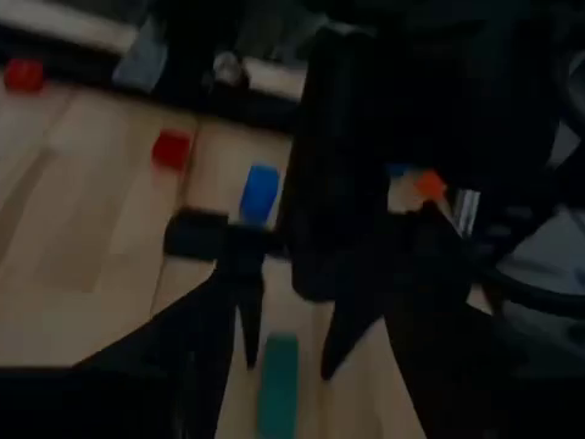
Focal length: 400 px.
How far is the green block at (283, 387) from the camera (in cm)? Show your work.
Real size ≈ 2.5 cm
Edges: (261, 386), (297, 388)
Size in the image = √((297 − 261)² + (388 − 386)²) = 36 px
Distance = focal length × real size / size in the image = 400 × 2.5 / 36 = 27.8 cm
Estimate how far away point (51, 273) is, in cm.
30.2
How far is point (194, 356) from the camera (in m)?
0.07
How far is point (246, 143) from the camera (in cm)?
48.5
